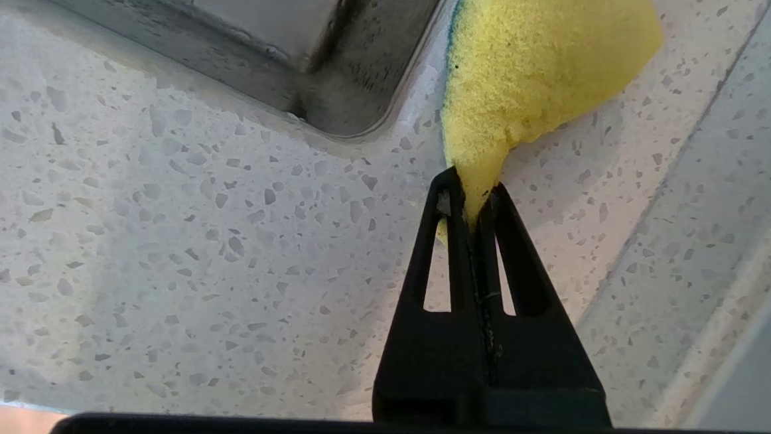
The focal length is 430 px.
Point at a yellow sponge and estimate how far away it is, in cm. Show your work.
Position in the image: (537, 62)
Edges: (460, 1), (571, 119)
Size in pixels = sqrt((571 - 460)^2 + (119 - 1)^2) = 162 px
Real size ≈ 4.6 cm
Depth = focal length * real size / size in pixels = 430 * 4.6 / 162 = 12.2 cm
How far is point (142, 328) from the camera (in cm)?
12.3
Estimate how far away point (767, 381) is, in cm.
11.5
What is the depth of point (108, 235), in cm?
11.4
